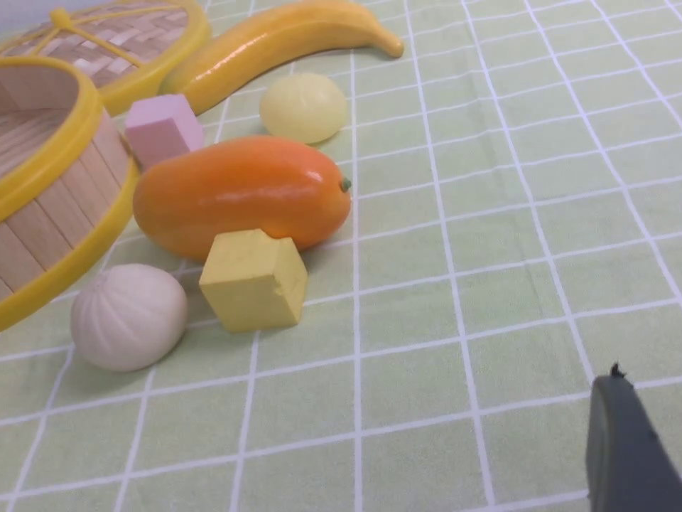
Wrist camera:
In terms of depth, which comes first from the camera: the yellow cube @ (255,272) or the basket @ (50,166)? Answer in a sentence.
=> Of the yellow cube @ (255,272) and the basket @ (50,166), the lower depth value goes to the yellow cube.
Looking at the picture, what's the actual width of the yellow cube @ (255,272)? No need to be exact. Answer in a sentence.
=> A gripper closing on the yellow cube @ (255,272) needs an opening of about 2 inches.
